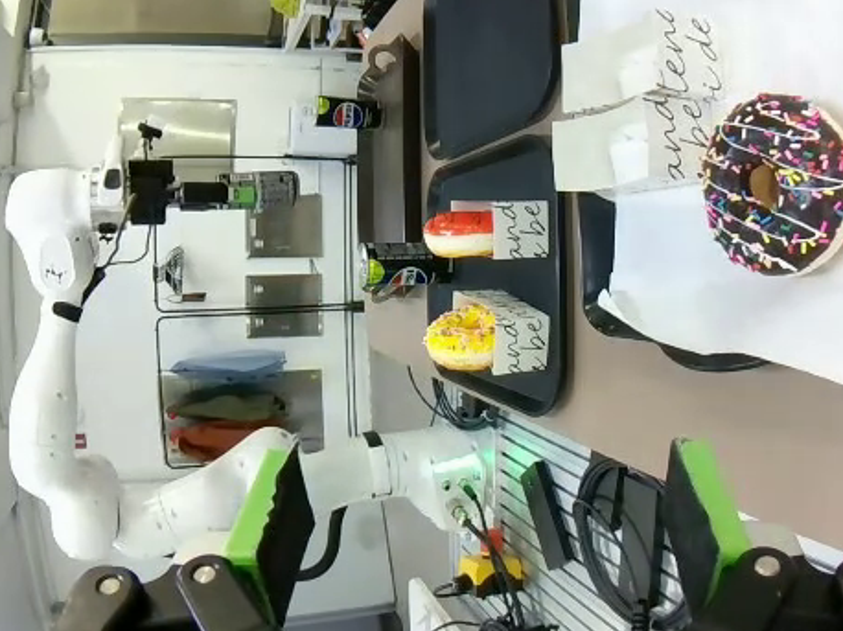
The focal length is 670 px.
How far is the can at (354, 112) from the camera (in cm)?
111.0
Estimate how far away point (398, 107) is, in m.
1.005
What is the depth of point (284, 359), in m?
3.157
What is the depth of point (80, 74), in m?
2.806
